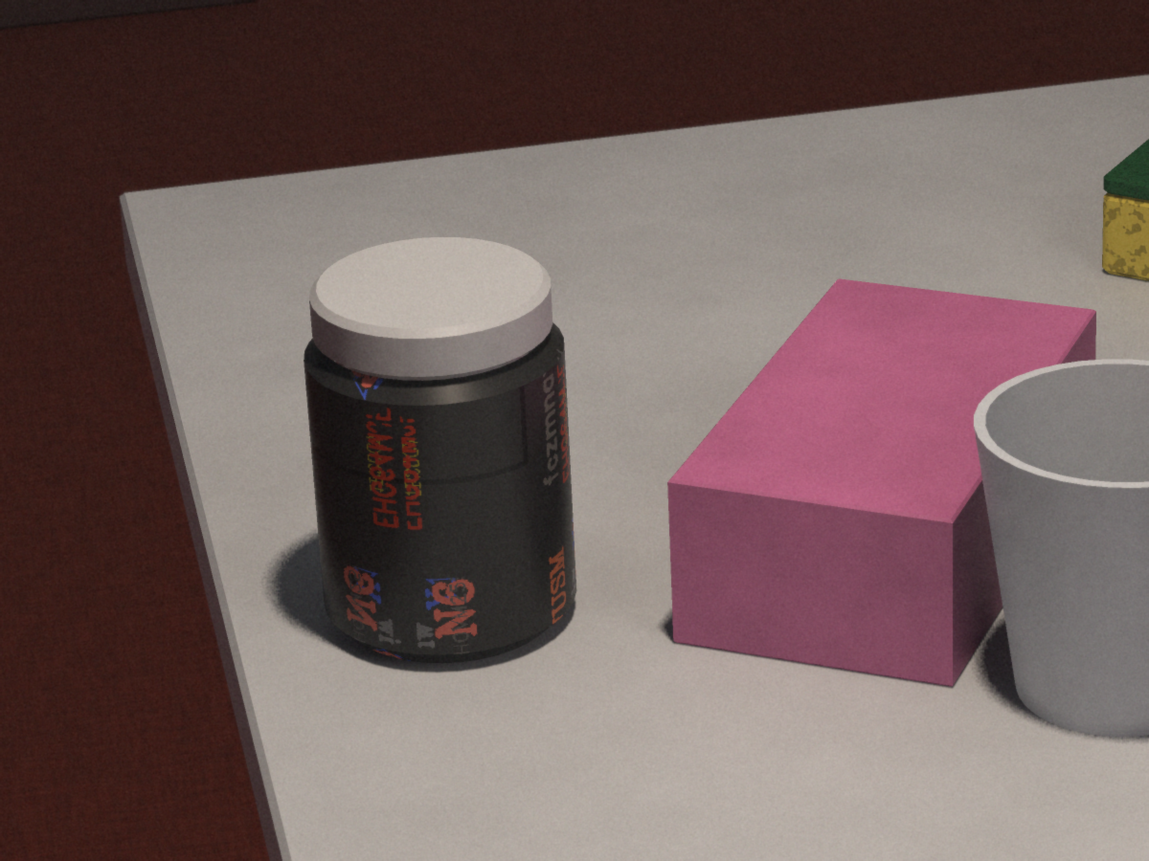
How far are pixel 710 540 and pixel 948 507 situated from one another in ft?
0.220

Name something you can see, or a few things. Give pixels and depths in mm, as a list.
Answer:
- box [859,484]: 1002 mm

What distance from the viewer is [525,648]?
3.388ft

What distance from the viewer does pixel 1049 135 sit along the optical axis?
1357 mm

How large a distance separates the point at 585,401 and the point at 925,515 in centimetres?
21.1

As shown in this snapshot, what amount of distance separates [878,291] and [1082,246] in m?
0.172

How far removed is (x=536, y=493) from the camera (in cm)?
101.1

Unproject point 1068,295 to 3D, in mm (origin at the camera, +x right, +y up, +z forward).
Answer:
(162, 44, 1230)

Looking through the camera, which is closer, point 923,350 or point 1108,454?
point 1108,454

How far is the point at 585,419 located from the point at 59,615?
50.85 inches

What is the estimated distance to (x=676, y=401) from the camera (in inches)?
46.07

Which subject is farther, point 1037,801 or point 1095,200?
point 1095,200

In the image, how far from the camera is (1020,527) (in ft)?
3.135

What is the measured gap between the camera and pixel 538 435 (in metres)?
1.005

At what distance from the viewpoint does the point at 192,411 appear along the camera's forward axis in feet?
3.868

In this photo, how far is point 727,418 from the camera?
3.417 feet

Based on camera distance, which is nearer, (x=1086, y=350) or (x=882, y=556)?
(x=882, y=556)

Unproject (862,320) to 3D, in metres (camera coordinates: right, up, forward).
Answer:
(0.084, 0.032, 1.097)
